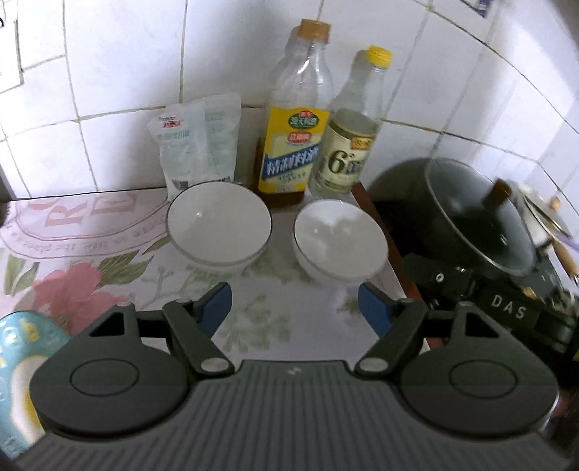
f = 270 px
[INFO] the spot at <215, 38> range from camera: 24.3cm.
[INFO] the spot at <434, 279> depth (from camera): 15.1cm.
[INFO] deeper object, the spot at <337, 103> vs the spot at <406, 125>: The spot at <406, 125>.
[INFO] the spot at <392, 168> vs the spot at <115, 176> farther: The spot at <392, 168>.
[INFO] depth to the spot at <277, 128>: 29.7cm.
